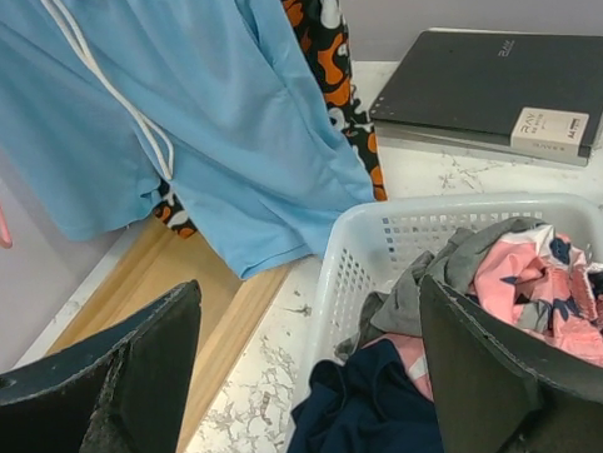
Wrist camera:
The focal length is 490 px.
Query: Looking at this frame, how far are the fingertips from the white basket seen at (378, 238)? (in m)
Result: The white basket seen at (378, 238) is 0.411 m away.
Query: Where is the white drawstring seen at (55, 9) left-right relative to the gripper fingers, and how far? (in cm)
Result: My estimate is 23.3 cm left.
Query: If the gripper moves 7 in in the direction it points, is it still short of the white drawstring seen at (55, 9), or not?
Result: Yes.
